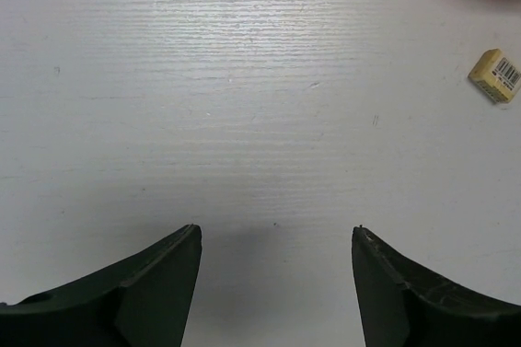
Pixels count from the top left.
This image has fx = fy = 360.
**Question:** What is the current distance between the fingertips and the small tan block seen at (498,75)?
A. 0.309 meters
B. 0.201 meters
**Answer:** B

